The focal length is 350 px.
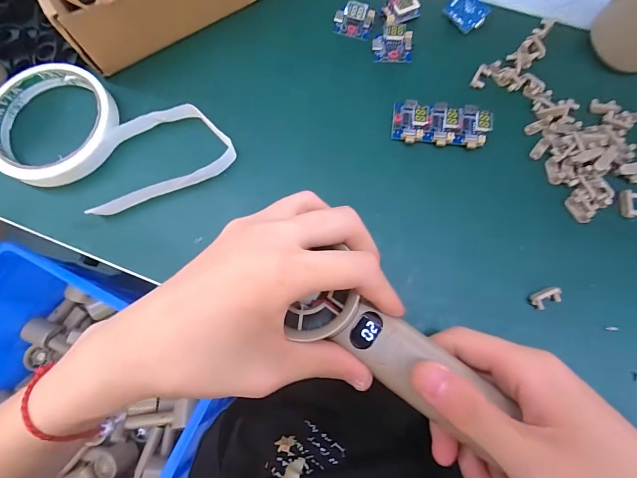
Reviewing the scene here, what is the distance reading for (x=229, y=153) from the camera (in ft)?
0.83

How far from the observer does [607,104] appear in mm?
257

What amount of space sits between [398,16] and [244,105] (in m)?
0.14

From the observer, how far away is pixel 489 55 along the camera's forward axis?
0.27 meters

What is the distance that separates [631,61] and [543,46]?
0.190 feet

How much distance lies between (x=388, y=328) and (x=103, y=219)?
0.21m

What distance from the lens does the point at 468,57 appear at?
273 millimetres

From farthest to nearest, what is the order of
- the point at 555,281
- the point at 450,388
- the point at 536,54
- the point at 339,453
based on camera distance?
the point at 339,453 → the point at 536,54 → the point at 555,281 → the point at 450,388

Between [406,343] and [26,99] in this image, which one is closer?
[406,343]

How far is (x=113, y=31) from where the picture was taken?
0.25m

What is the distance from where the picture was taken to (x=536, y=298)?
8.83 inches

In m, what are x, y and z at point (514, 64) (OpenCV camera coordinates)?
(0.147, -0.131, 0.266)

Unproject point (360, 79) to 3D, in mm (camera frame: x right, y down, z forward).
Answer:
(33, -124, 277)

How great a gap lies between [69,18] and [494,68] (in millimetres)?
298

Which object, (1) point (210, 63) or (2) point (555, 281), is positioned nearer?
(2) point (555, 281)

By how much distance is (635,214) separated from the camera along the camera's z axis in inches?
9.22

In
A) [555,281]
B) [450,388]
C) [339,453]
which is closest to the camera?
[450,388]

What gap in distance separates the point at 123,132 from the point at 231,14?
12.8 cm

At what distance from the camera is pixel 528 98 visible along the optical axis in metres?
0.26

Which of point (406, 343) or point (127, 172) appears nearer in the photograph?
point (406, 343)

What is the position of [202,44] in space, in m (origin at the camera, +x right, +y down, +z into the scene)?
(-0.092, -0.154, 0.281)

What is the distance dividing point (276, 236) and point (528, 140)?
20.5cm

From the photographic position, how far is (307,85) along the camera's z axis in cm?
27.7
